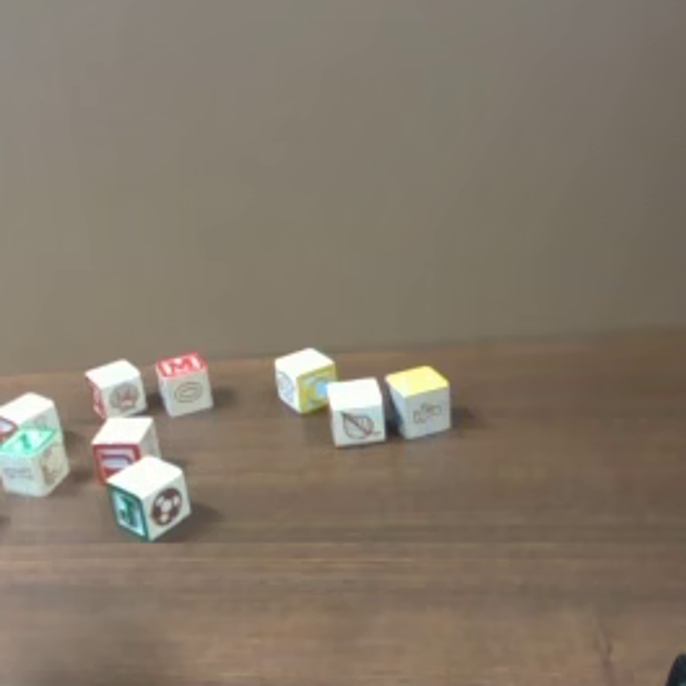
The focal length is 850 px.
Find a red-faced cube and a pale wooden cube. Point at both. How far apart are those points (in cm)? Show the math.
Red-faced cube: at (123, 440), depth ≈ 48.9 cm
Pale wooden cube: at (146, 487), depth ≈ 44.2 cm
Difference in the image plane ≈ 2.9 cm
Depth difference = 48.9 - 44.2 = 4.7 cm
Total distance = sqrt(difference in the image plane^2 + depth difference^2) = sqrt(2.9^2 + 4.7^2) = 5.5 cm
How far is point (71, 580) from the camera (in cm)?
42.2
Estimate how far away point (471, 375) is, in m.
0.574
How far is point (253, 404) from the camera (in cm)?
57.5
